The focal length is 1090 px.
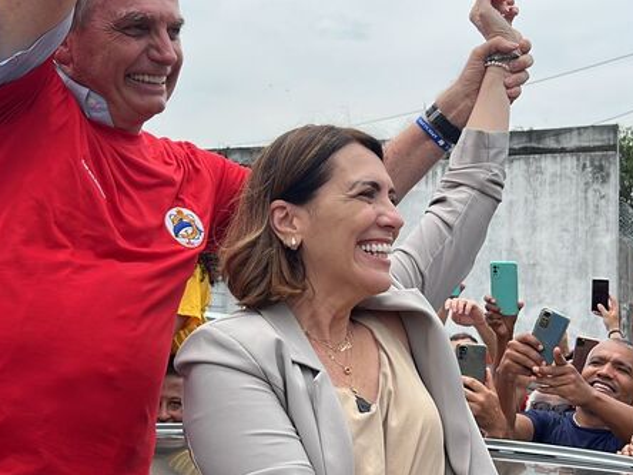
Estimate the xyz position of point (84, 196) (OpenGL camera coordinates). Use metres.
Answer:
(-0.49, 0.09, -2.33)

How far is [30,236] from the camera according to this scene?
2262mm

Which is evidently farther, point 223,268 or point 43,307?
point 223,268

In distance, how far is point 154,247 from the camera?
2449 mm

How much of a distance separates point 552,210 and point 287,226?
17018mm

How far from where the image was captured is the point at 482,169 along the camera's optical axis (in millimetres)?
2893

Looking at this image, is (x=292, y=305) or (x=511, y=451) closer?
(x=292, y=305)

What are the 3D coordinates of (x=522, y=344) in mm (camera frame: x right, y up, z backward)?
(851, -442, -4531)

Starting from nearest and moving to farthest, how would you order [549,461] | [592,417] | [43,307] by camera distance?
[43,307] < [549,461] < [592,417]

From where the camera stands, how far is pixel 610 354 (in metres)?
5.85

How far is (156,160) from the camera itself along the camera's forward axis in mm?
2664

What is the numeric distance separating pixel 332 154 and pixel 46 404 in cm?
89

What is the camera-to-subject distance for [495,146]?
2911mm

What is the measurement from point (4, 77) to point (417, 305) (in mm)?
1062

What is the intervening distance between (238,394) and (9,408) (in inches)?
18.3

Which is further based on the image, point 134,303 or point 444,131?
point 444,131

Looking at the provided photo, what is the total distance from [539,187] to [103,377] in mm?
17531

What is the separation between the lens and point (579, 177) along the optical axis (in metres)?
19.0

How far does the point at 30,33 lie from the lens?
2.08 meters

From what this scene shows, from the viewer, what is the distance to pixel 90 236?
232cm

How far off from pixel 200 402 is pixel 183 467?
0.91 m

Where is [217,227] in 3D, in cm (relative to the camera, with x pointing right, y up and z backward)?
(-26, 3, -289)

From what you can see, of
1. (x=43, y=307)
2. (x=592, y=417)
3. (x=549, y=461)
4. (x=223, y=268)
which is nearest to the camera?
(x=43, y=307)
